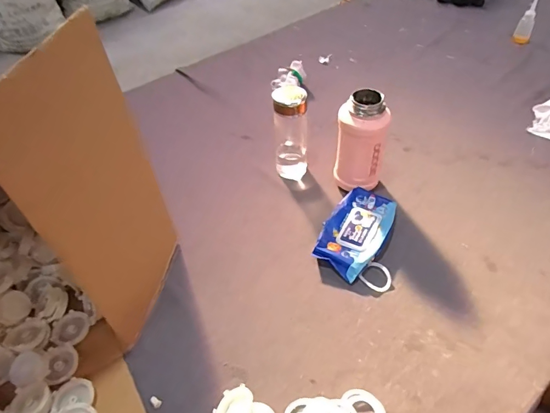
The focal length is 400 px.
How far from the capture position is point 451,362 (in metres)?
0.624

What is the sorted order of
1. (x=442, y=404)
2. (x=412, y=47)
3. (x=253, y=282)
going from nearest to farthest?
(x=442, y=404) → (x=253, y=282) → (x=412, y=47)

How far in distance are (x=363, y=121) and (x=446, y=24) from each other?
979 mm

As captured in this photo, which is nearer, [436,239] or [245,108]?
[436,239]

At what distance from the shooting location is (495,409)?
1.877 feet

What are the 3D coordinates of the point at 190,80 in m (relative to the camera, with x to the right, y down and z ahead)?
(-0.254, -0.377, 1.212)

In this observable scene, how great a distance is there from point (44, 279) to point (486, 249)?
0.811 meters

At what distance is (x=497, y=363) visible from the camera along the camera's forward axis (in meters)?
0.620

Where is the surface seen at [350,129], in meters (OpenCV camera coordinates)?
(0.146, -0.149, 0.772)

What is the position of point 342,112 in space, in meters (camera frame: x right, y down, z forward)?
(0.131, -0.182, 0.774)

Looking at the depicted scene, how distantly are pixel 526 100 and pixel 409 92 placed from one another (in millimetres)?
317

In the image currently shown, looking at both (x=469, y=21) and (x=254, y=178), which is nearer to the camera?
(x=254, y=178)

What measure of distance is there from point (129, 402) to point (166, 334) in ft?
0.370

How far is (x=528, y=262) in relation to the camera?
74.9 cm

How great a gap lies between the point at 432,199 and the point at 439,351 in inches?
13.38

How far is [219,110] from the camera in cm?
117.7

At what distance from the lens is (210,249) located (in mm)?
796

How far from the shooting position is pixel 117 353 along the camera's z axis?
668mm

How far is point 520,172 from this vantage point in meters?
0.906

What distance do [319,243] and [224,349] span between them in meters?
0.251

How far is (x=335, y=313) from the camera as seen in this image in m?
0.687

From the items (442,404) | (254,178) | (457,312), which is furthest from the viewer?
(254,178)

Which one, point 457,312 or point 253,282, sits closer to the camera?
point 457,312
